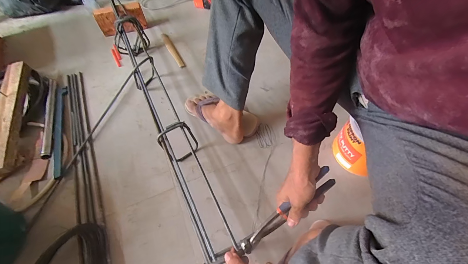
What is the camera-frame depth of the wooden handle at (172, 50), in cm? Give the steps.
Edges: (162, 33), (183, 67)
Physical span across the view: about 16.4 cm
Span in the image = sqrt((183 - 162)^2 + (67 - 33)^2) = 40 px
Focal length: about 220 px
Depth = focal length * physical span / span in the image = 220 * 16.4 / 40 = 90.2 cm
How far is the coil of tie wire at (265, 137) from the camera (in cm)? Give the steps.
Edges: (265, 123), (265, 148)
Physical span across the view: about 7.6 cm
Span in the image = 148 - 123 = 25 px
Depth = focal length * physical span / span in the image = 220 * 7.6 / 25 = 66.9 cm
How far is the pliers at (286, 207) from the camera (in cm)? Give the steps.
Edges: (242, 249), (329, 170)
Physical span across the view: about 22.7 cm
Span in the image = sqrt((329 - 242)^2 + (249 - 170)^2) = 118 px
Depth = focal length * physical span / span in the image = 220 * 22.7 / 118 = 42.3 cm
